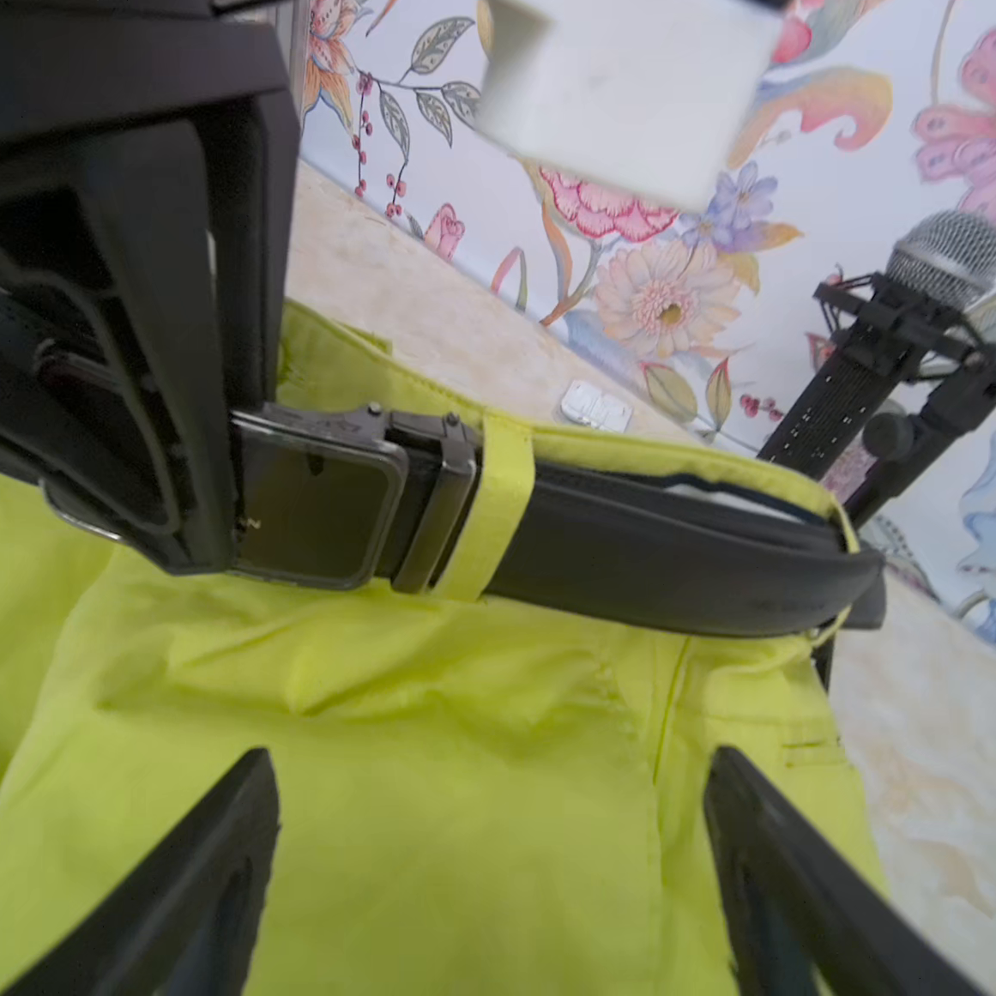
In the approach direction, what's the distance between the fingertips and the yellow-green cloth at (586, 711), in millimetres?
80 mm

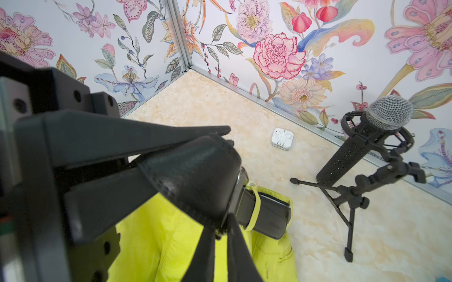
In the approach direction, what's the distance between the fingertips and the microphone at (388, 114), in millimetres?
166 mm

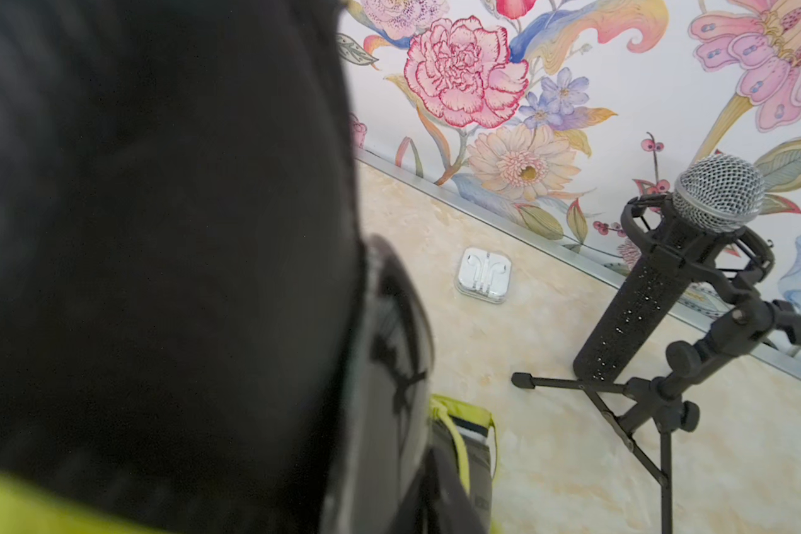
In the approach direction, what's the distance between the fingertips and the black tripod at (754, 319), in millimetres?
142 mm

